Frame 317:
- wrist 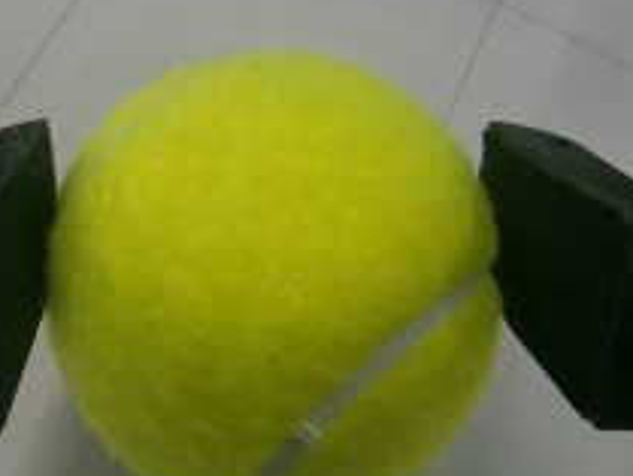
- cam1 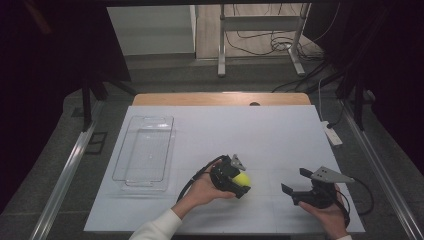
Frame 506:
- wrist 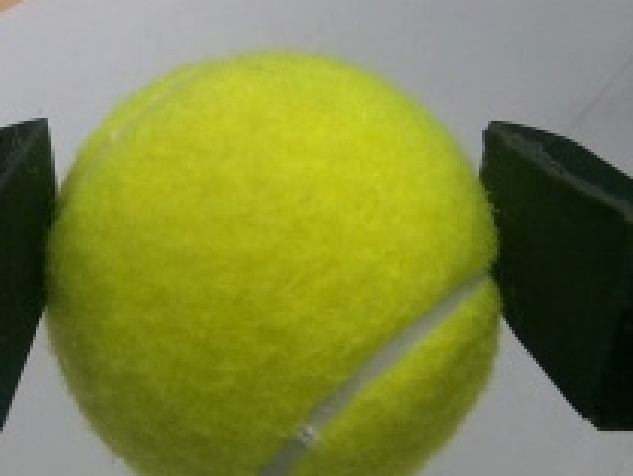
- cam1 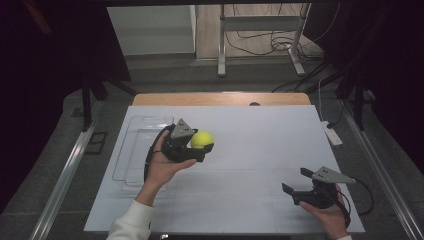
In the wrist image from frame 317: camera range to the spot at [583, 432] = 150 millimetres.
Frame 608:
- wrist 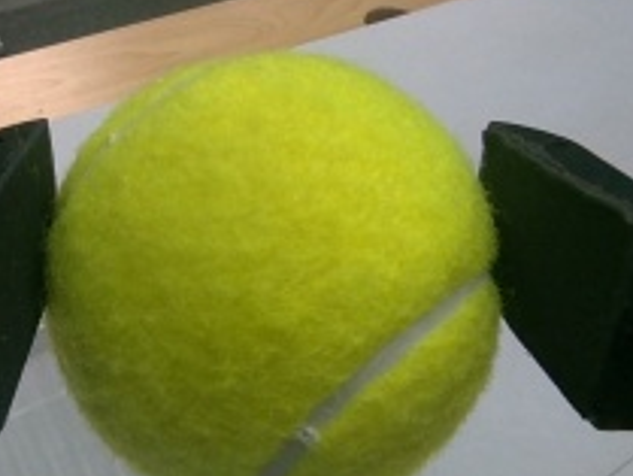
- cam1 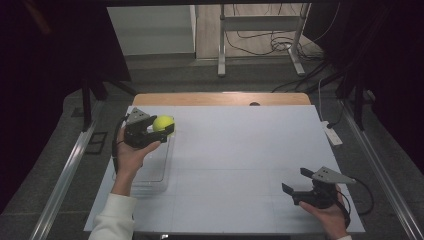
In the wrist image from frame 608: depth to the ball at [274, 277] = 65 millimetres.
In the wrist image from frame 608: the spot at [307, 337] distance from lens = 66 millimetres.
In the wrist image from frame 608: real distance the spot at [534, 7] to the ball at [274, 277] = 527 millimetres.
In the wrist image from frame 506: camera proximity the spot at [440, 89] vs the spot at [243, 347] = The spot at [243, 347].
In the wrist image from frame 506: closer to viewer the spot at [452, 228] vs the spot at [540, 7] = The spot at [452, 228].
